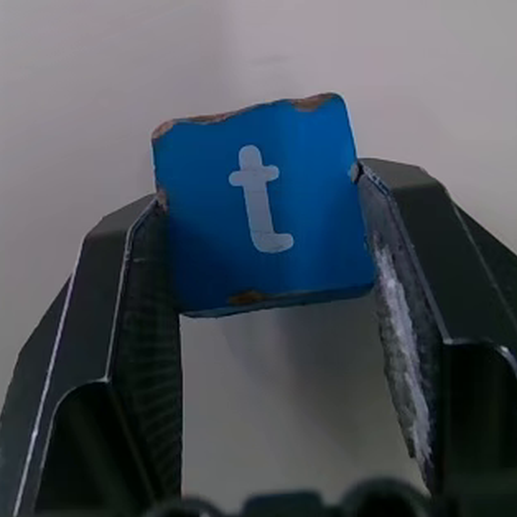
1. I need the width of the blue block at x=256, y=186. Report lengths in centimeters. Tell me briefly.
Probably around 2.9 centimetres.
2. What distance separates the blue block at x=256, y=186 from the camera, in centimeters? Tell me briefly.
About 10.1 centimetres.
